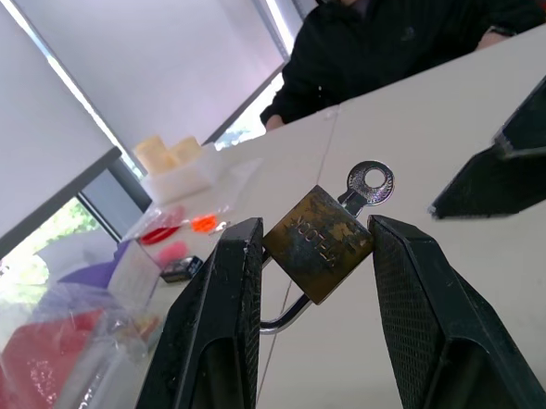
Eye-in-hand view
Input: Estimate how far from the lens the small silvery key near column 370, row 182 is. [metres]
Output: Approximately 0.109 metres.
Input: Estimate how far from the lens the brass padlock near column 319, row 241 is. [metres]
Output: Approximately 0.099 metres.
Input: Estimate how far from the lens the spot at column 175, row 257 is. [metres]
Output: Approximately 0.446 metres.
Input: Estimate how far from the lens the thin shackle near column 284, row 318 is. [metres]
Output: Approximately 0.110 metres.
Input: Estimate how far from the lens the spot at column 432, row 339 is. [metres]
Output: Approximately 0.061 metres.
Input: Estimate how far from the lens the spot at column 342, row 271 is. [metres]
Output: Approximately 0.098 metres.
